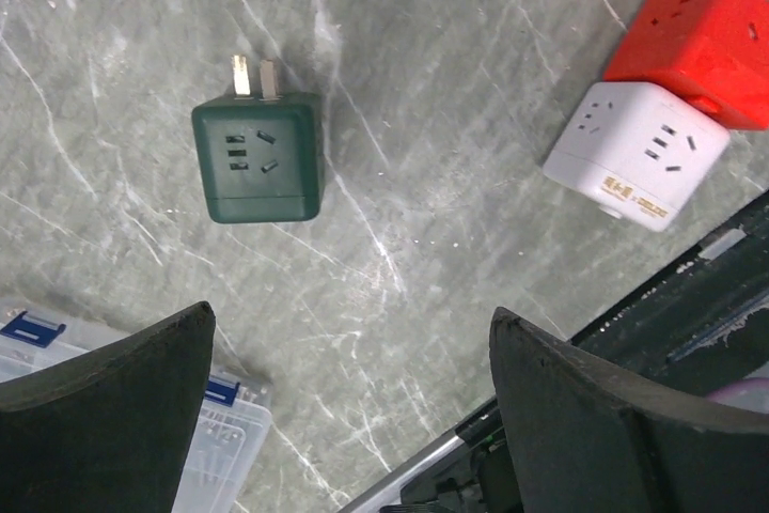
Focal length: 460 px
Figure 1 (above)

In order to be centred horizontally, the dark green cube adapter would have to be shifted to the right.
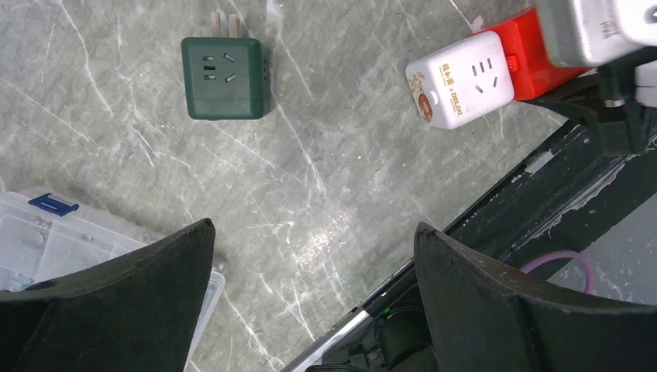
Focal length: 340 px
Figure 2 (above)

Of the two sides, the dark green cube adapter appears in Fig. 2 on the left.
